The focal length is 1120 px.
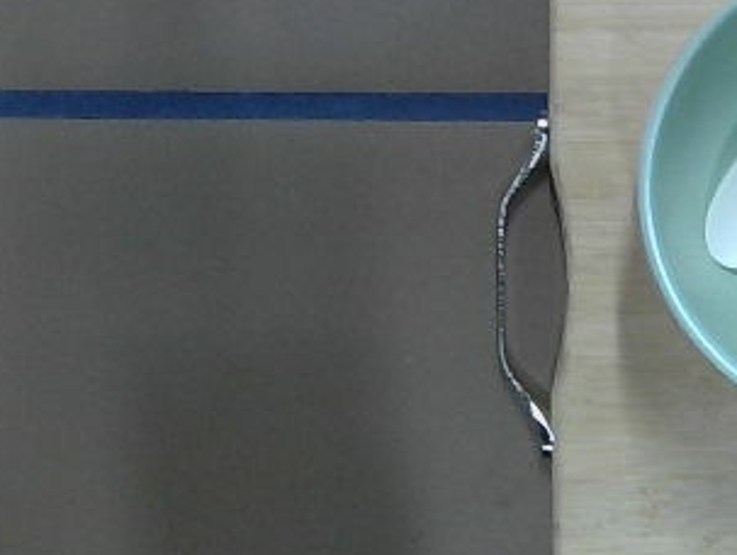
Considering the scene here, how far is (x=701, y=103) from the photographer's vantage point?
325 millimetres

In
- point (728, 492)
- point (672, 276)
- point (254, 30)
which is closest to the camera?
point (672, 276)

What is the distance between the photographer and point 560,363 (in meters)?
0.381

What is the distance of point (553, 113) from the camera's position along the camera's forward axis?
376 millimetres

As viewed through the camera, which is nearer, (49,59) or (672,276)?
(672,276)

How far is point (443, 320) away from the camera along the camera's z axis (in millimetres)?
397

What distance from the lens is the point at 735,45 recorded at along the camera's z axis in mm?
314

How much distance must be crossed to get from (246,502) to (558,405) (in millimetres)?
114

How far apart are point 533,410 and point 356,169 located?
0.104 m

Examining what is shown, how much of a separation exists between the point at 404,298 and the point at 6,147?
15.0 centimetres

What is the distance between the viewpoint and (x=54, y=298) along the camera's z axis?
0.413 meters

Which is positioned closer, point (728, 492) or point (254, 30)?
point (728, 492)

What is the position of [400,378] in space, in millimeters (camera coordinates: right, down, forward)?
(11, 35, 400)

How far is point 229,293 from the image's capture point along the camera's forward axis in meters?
0.405

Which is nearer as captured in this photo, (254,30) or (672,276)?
(672,276)

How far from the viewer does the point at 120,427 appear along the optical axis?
0.413m

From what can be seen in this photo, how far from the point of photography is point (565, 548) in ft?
1.255

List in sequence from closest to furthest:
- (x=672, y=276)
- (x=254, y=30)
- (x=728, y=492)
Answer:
(x=672, y=276) < (x=728, y=492) < (x=254, y=30)

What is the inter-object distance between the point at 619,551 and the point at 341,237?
0.466 feet

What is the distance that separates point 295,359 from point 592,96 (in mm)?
138

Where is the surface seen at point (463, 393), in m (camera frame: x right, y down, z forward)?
(0.033, 0.040, 0.397)

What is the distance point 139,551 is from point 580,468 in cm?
15.5

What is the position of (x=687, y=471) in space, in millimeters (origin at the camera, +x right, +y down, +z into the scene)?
(107, 65, 376)
